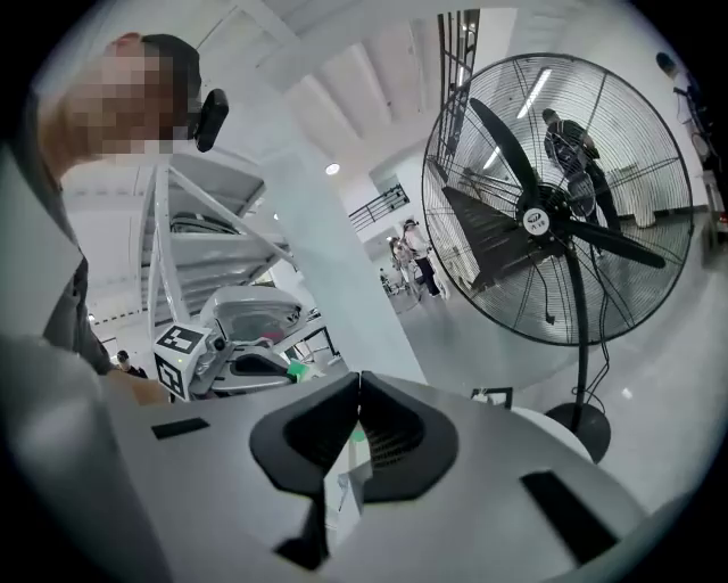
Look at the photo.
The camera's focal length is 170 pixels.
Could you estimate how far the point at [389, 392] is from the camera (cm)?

7.8

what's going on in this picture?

it's a fisheye view past a black two-fingered gripper in a bright white indoor space, with a person in a cap close by on the left, a large black fan on the right and several people in the background.

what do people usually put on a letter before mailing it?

a postage stamp

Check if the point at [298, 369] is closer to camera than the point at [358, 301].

yes

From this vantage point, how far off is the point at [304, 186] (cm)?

60.1

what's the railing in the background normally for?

stopping people from falling

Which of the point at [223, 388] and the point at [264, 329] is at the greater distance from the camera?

point at [264, 329]

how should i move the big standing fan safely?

switch it off and unplug it, then hold it by the pole and keep your fingers out of the cage.

